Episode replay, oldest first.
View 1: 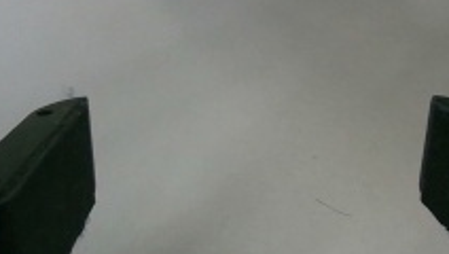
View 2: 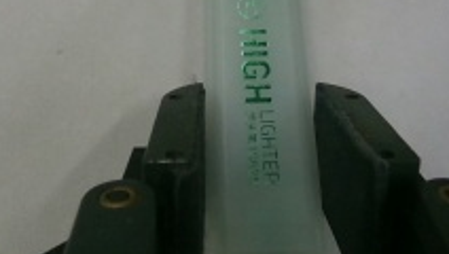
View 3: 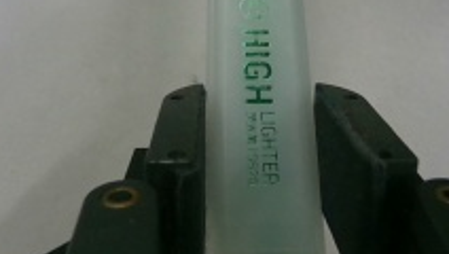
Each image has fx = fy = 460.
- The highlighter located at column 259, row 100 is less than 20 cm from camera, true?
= yep
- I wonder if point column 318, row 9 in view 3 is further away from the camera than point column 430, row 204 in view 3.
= yep
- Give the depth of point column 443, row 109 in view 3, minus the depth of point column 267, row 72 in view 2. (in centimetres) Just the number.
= 8.1
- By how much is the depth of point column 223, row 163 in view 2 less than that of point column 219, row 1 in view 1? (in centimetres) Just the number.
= 14.4
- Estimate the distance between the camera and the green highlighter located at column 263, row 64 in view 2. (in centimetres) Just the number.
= 9.0
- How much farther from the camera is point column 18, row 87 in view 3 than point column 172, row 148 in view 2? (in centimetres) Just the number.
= 8.6
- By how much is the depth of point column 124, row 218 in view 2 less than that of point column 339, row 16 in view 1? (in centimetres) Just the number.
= 18.4
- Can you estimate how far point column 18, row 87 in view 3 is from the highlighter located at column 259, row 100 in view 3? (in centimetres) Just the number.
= 10.8
